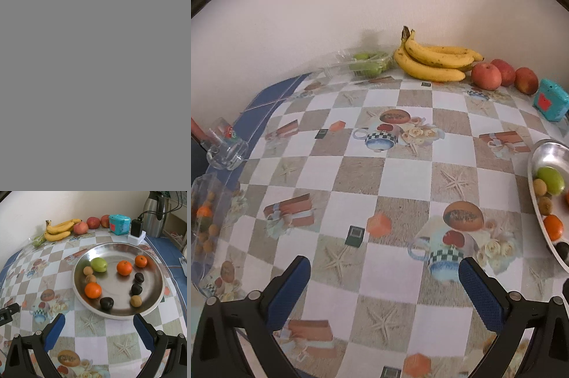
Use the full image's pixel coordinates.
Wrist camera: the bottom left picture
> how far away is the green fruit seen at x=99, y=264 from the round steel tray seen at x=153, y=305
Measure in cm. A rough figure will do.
16
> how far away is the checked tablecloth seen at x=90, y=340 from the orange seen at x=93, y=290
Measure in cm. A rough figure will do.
11
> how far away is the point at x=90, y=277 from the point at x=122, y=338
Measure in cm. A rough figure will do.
15
